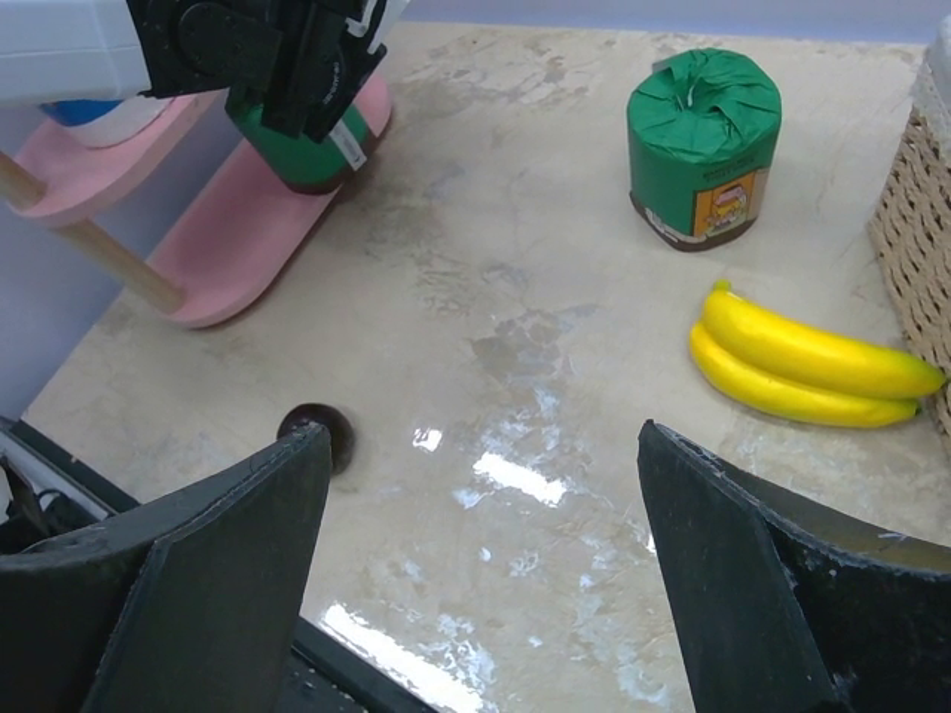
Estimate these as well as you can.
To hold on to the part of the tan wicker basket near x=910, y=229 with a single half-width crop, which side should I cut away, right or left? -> Left
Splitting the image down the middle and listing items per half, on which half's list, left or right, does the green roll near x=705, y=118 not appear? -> Left
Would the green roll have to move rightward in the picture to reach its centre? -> No
